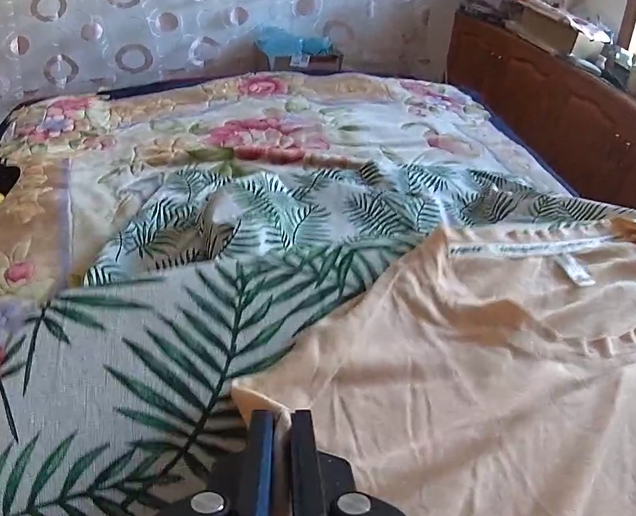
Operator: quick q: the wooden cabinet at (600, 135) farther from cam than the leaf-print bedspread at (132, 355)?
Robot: yes
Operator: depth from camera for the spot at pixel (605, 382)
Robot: approx. 6.8 inches
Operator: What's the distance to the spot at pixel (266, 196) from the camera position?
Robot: approx. 22.9 inches
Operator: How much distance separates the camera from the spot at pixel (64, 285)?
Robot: approx. 18.9 inches
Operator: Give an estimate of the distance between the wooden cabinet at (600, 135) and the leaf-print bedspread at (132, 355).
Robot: approx. 66.0 inches
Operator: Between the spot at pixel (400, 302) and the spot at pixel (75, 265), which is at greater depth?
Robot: the spot at pixel (75, 265)
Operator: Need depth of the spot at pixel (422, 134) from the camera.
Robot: approx. 40.0 inches
